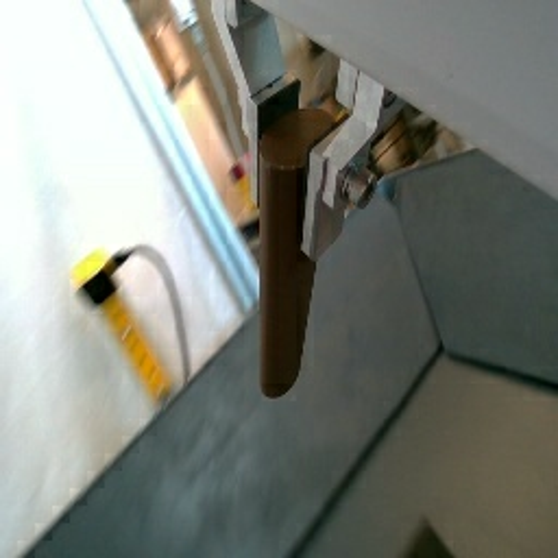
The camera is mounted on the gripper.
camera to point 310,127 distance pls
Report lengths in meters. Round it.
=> ~0.13 meters.
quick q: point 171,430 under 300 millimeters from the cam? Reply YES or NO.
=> NO.
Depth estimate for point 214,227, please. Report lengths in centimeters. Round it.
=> ~54 centimeters.
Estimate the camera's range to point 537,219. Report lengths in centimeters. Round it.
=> ~36 centimeters.
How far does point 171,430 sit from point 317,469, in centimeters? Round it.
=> ~19 centimeters.
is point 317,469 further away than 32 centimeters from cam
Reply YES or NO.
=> YES.
